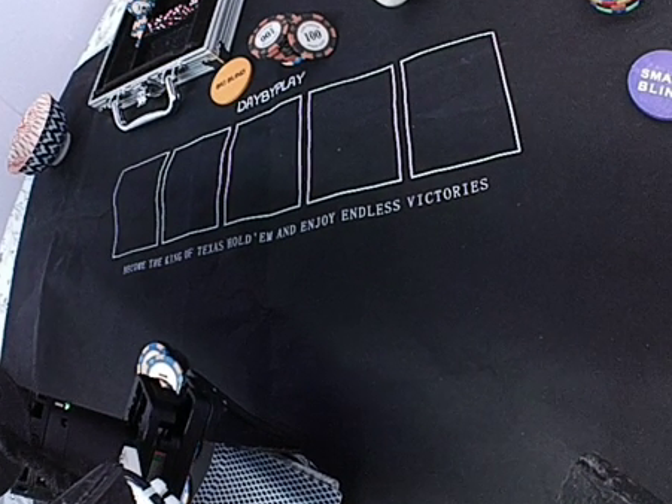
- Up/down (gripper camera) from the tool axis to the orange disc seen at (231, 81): up
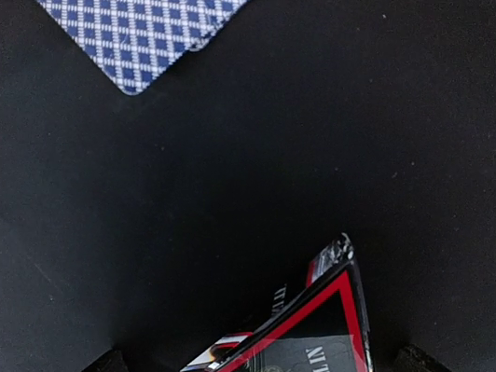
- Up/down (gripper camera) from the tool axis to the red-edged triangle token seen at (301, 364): up
